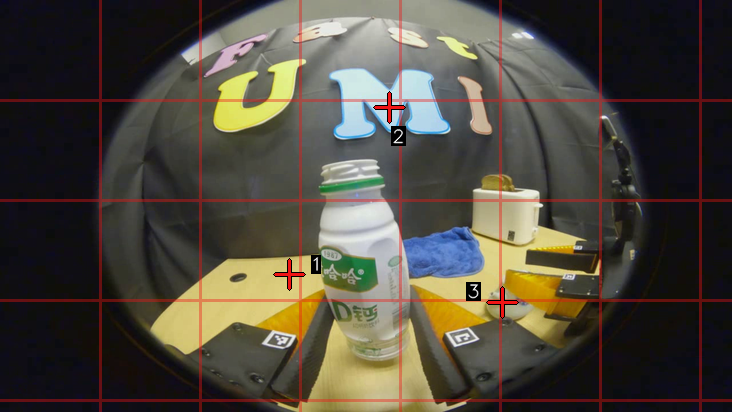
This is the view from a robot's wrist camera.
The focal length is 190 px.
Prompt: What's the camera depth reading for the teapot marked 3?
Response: 16.1cm.

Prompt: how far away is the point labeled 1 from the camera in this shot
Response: Around 42.2cm.

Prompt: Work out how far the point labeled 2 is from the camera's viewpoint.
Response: 48.9cm, roughly.

